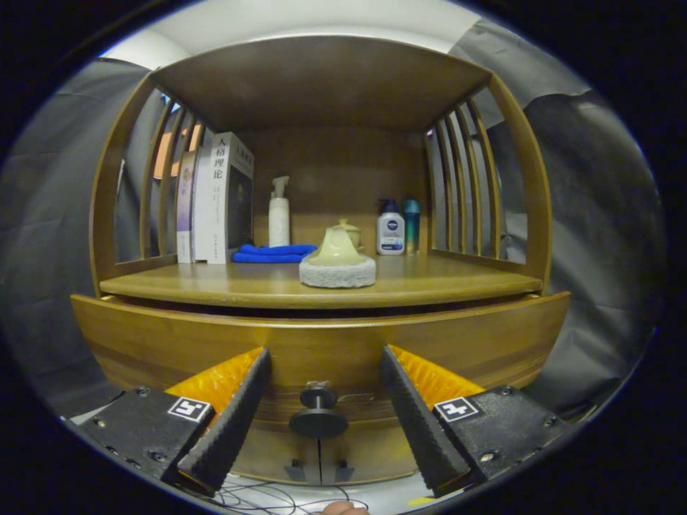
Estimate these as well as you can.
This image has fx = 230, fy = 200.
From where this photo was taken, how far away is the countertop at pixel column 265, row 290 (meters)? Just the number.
0.188
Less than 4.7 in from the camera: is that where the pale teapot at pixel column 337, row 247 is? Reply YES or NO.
NO
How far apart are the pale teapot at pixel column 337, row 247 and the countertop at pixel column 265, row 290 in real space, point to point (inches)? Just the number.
3.1
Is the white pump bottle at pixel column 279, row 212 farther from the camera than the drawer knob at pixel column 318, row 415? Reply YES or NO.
YES
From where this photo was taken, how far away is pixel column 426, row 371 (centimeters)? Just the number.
10.8
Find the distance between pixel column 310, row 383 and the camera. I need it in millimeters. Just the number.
140
